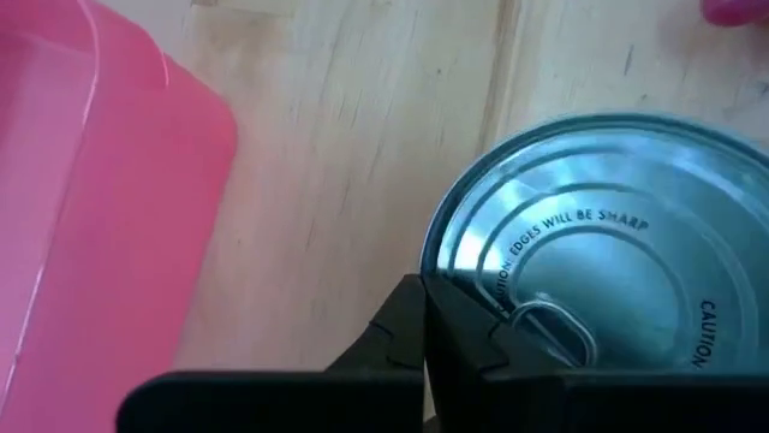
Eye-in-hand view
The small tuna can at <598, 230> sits 2 in from the gripper's fingertips.
